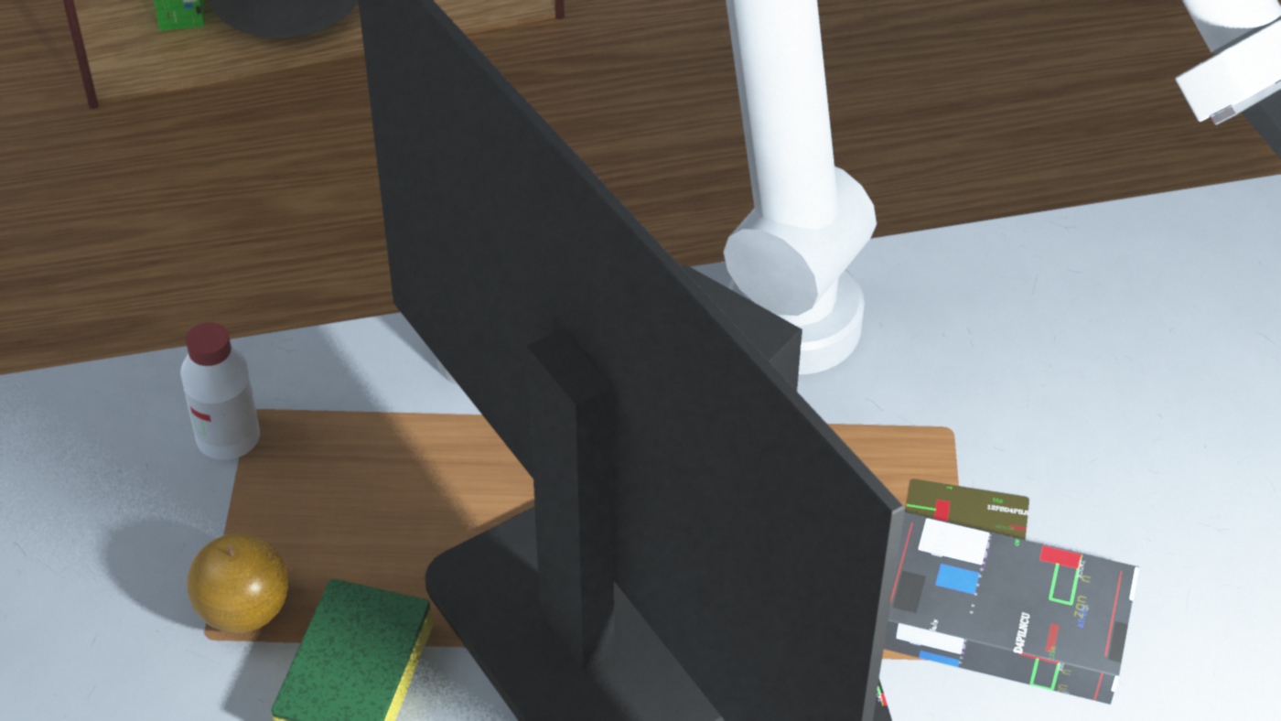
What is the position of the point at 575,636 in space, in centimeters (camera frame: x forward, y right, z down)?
(143.4, -4.3, 18.2)

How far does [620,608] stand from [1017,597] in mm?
268

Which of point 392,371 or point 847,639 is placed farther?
point 392,371

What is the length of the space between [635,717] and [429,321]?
31.1 centimetres

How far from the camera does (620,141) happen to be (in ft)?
9.806

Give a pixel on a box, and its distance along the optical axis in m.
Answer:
[1010, 608], 1.455 m

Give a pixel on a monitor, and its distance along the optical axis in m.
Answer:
(616, 429), 1.286 m

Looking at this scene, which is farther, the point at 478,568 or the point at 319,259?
the point at 319,259

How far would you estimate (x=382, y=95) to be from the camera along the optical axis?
1400 mm

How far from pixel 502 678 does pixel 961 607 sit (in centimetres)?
31.0

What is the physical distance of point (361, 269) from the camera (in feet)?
9.258

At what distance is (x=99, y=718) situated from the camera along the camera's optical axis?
56.49 inches

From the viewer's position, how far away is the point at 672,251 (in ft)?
9.339

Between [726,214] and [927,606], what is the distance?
148.4cm

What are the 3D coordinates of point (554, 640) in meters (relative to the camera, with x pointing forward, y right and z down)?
(1.466, -0.058, 0.189)

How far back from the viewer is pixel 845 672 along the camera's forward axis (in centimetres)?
114.4

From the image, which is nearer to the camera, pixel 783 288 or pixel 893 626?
pixel 893 626

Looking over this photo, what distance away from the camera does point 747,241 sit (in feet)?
5.148

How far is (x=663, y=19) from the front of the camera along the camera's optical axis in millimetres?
3165
